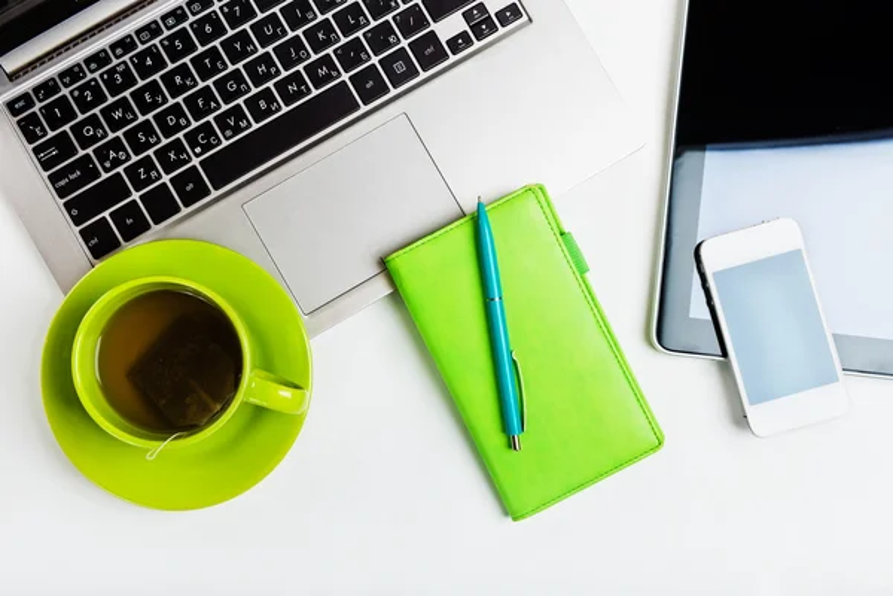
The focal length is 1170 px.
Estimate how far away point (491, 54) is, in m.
0.660
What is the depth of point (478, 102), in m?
0.658
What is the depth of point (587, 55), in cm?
66.2
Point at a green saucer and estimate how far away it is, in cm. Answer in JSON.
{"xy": [216, 452], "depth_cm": 64.2}
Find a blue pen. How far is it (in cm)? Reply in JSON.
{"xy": [499, 331], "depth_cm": 64.6}
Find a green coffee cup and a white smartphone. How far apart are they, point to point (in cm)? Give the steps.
Green coffee cup: at (146, 438), depth ≈ 60.1 cm
White smartphone: at (773, 327), depth ≈ 66.8 cm
Offset in the image plane ≈ 34.4 cm
Depth offset = 66.8 - 60.1 = 6.7 cm
Total distance = √(offset in the image plane² + depth offset²) = √(34.4² + 6.7²) = 35.0 cm
